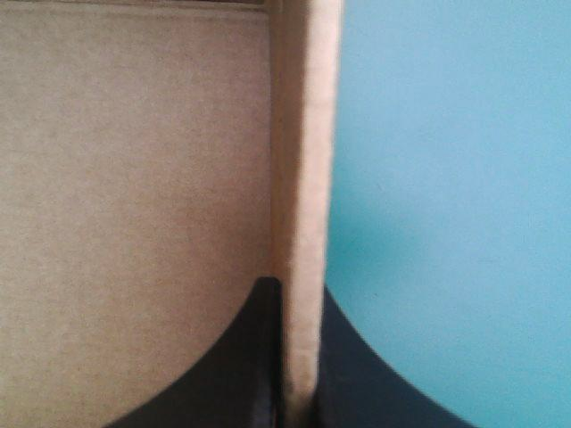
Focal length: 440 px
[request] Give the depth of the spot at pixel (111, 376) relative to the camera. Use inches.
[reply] 7.1
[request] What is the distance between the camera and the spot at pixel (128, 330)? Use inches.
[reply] 6.9
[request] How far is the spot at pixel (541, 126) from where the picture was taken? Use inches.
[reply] 6.8
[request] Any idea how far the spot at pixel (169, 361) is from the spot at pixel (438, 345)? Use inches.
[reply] 4.3
